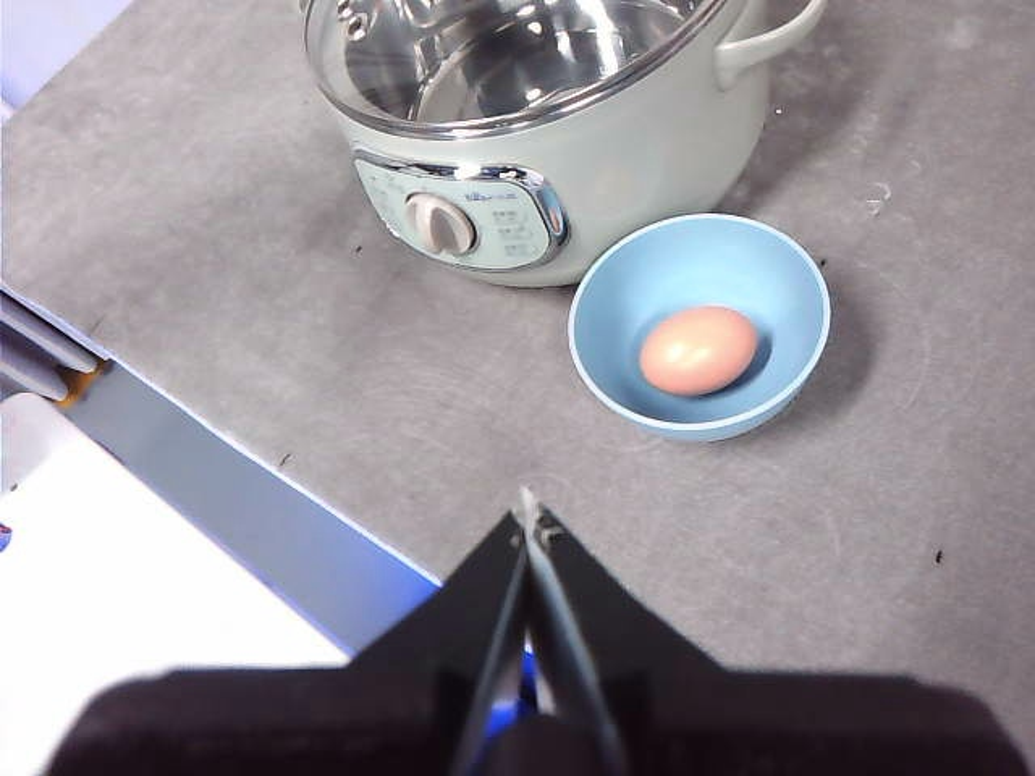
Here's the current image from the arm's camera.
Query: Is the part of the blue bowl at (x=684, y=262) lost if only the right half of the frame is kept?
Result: no
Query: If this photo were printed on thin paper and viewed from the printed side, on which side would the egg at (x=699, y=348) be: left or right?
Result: right
